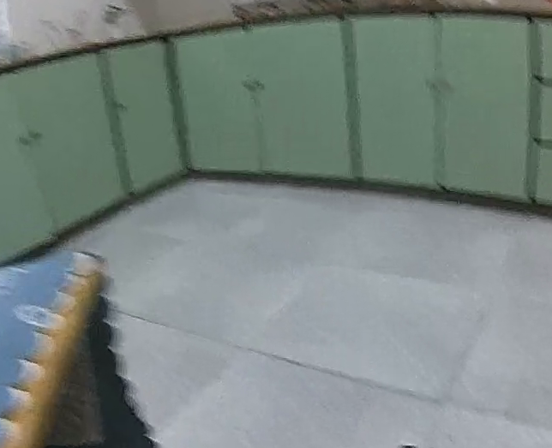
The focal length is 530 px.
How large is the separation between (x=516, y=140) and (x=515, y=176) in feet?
0.464

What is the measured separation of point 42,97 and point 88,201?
0.515 m

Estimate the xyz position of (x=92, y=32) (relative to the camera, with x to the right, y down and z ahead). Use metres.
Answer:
(-1.007, -1.116, 2.708)

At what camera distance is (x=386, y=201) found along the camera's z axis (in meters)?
2.120

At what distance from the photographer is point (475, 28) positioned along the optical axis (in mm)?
1752

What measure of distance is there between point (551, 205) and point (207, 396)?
1.487 m

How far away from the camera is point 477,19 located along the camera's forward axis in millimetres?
1735

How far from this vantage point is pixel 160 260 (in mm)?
1787

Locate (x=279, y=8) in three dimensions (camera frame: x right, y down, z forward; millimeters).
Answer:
(19, -1121, 2559)

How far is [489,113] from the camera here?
1842mm

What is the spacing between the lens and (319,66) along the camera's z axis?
2155 millimetres

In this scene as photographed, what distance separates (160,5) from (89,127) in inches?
52.70

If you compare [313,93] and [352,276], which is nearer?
[352,276]

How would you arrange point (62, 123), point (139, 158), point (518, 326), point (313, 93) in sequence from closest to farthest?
point (518, 326) → point (62, 123) → point (313, 93) → point (139, 158)

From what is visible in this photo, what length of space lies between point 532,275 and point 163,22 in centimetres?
263.6

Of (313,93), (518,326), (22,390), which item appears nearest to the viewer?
(22,390)

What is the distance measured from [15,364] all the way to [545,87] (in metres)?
1.878

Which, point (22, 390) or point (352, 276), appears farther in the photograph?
point (352, 276)

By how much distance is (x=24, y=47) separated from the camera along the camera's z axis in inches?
92.81

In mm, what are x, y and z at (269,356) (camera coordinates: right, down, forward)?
(-15, 307, 1193)

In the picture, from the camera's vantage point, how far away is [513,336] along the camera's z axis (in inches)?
45.76

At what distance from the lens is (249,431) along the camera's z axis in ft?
3.151

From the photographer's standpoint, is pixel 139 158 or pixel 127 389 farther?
pixel 139 158
